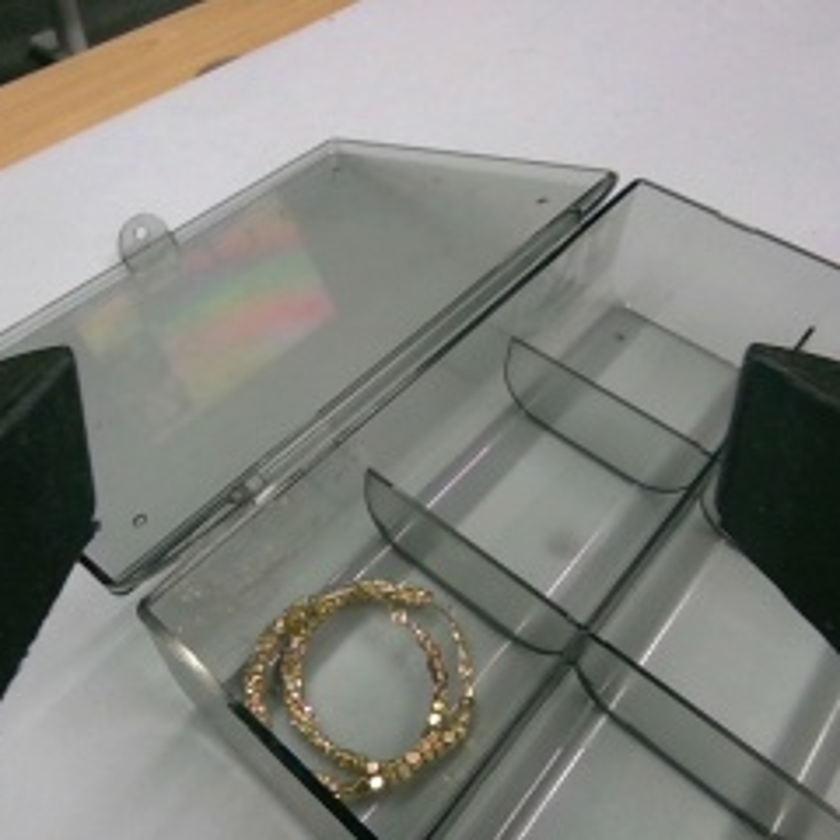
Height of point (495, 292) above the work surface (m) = 0.044
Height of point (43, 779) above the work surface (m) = 0.000
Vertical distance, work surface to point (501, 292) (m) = 0.043
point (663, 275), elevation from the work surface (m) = 0.020
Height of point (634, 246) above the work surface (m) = 0.025
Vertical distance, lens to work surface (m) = 0.174
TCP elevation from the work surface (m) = 0.086
